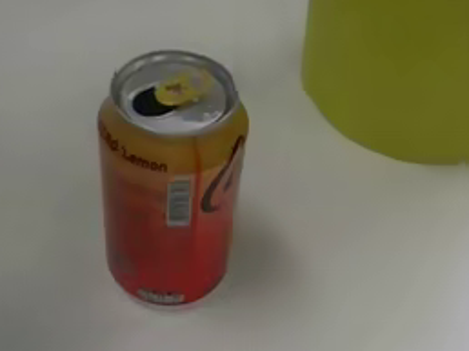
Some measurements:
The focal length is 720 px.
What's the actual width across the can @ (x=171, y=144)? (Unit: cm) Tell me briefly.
6.1 centimetres, roughly.
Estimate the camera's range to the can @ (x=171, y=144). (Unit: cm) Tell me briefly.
I'd say 29.1 centimetres.
